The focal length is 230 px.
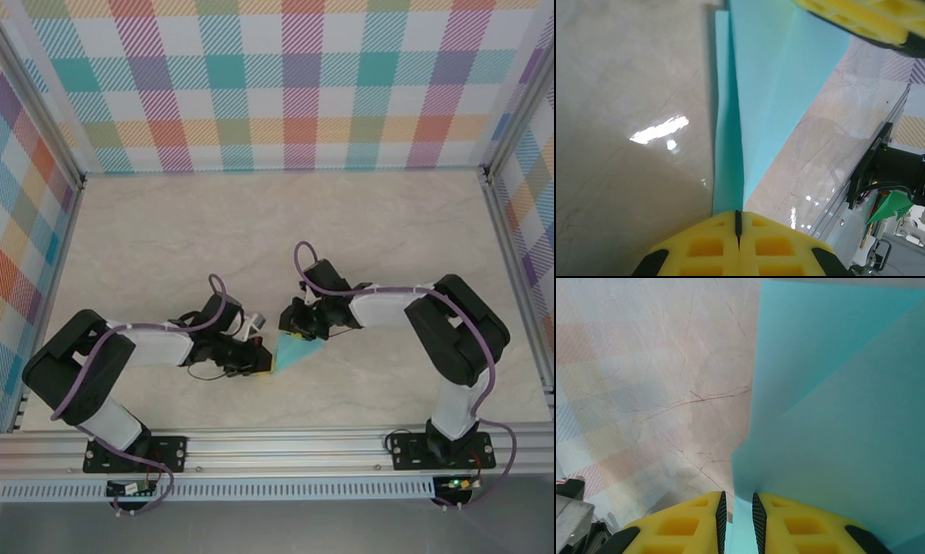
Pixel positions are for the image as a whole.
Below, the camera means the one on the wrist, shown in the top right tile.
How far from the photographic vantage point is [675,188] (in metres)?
0.075

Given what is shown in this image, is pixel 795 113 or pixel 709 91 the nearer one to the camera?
pixel 709 91

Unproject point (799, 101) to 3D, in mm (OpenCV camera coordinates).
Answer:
(34, -20, 123)

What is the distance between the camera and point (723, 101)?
3.10 inches

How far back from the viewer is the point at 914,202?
328mm

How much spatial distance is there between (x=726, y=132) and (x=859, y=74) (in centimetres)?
16.9

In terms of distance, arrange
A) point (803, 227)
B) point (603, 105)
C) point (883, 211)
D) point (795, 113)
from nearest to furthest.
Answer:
point (603, 105) < point (795, 113) < point (803, 227) < point (883, 211)

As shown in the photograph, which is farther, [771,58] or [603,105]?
[771,58]

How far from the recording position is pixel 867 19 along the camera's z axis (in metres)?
0.075

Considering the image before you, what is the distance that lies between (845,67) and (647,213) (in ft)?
0.530

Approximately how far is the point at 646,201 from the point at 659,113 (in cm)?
2.7

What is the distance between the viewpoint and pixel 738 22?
0.238 feet

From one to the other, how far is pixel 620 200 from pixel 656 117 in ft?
0.080

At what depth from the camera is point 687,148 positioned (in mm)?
74

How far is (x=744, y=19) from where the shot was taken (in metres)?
0.075

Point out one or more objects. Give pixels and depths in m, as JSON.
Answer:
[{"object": "paper", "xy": [775, 85], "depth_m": 0.101}]

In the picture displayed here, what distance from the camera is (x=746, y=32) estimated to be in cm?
7.7

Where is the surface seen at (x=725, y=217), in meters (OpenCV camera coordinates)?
(-0.004, 0.029, 0.083)
